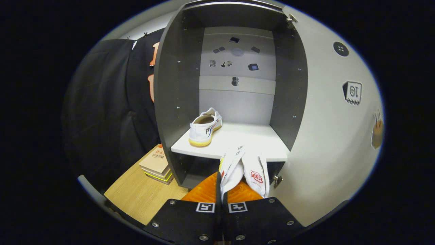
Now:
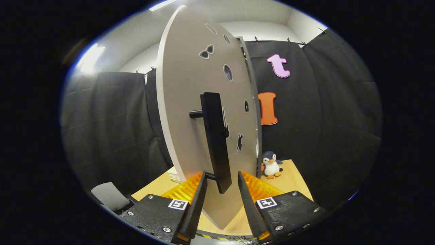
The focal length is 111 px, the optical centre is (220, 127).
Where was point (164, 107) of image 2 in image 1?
moved
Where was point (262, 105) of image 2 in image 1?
hidden
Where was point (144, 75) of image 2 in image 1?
[134, 41]
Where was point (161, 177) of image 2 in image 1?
[135, 168]
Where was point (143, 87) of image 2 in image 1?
[127, 53]
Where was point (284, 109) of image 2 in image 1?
hidden
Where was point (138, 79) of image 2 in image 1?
[126, 44]
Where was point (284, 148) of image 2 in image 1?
hidden
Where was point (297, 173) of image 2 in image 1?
hidden
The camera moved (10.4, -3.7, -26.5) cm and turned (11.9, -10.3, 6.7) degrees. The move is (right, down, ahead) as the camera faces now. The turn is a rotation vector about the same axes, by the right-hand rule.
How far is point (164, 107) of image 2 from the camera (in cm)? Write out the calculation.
Match in image 1: it moved, so can't triangulate
Depth ~ 10.1 cm
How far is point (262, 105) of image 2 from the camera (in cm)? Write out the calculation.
Match in image 1: hidden, so can't triangulate
Depth ~ 79.2 cm
